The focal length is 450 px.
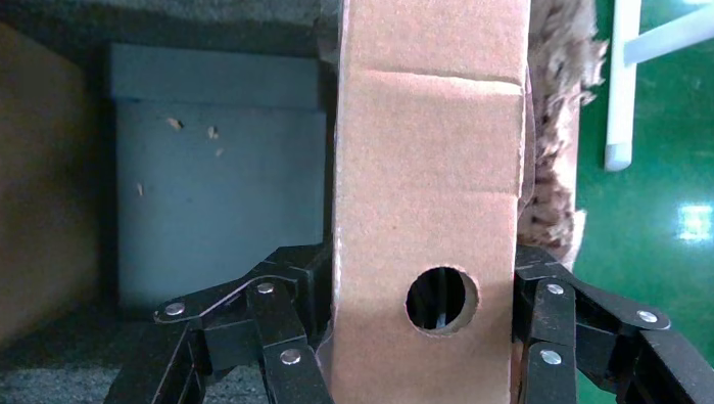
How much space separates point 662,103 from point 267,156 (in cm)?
116.7

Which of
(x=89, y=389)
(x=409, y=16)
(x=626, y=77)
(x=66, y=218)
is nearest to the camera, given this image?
(x=409, y=16)

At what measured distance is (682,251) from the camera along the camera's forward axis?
118.2 centimetres

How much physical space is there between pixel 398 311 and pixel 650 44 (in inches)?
43.81

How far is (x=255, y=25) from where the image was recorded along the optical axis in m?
0.286

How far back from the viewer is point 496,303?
0.405ft

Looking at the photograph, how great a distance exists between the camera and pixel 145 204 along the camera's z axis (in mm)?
364

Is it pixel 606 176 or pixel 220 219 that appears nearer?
pixel 220 219

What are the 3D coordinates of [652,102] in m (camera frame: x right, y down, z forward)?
(0.769, -0.259, 1.111)

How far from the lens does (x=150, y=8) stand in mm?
271

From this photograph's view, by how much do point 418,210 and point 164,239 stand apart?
0.301m

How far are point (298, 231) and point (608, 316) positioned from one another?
0.972 feet

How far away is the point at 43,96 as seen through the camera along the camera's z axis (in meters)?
0.331

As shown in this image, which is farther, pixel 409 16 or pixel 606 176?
pixel 606 176

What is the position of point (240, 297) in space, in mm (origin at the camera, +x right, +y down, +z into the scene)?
(-30, 25, 118)

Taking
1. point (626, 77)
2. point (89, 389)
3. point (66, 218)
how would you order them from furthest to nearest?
point (626, 77), point (66, 218), point (89, 389)

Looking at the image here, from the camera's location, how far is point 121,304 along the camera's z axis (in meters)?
0.370

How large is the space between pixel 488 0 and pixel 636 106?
1.223 meters

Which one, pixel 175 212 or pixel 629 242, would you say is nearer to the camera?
pixel 175 212

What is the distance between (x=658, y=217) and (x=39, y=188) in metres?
1.342

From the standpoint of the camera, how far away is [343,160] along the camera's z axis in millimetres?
121

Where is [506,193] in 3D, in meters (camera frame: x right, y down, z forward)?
(0.042, -0.002, 0.122)

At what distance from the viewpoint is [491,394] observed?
0.408 feet
